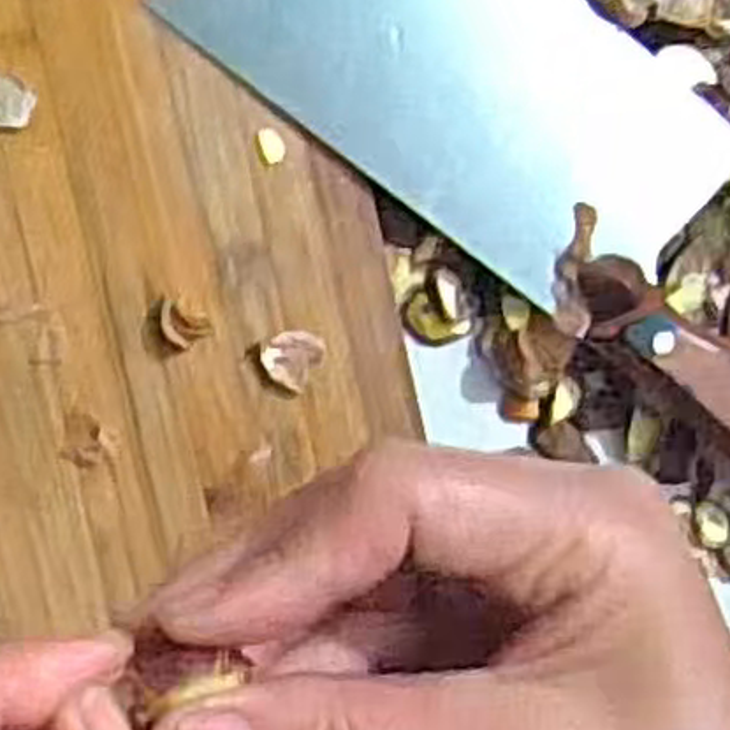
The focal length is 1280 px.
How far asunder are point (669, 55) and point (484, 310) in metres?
0.106

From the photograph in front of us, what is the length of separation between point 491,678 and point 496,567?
20mm

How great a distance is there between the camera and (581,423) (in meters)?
0.447

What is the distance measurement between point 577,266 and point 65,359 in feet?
0.550

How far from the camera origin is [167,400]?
40.9 cm

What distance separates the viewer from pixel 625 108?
0.429m

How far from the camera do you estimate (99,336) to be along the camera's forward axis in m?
0.407

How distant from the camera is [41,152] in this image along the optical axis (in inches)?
15.81

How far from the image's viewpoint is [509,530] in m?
0.216

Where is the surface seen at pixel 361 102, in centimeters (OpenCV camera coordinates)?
(-0.1, -8.5, 41.5)

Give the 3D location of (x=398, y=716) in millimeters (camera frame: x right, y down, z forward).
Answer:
(6, 60, 217)

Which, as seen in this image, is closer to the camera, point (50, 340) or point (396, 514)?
point (396, 514)

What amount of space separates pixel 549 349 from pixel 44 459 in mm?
171

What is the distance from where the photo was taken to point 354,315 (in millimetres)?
418

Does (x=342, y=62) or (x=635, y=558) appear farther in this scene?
(x=342, y=62)

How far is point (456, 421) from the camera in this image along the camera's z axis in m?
0.447

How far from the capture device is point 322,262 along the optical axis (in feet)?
1.368

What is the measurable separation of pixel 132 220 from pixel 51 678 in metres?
0.220

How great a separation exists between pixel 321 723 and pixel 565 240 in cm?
23.9

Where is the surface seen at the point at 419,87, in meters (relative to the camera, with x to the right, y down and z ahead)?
(0.018, -0.091, 0.418)

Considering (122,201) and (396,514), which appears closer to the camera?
(396,514)
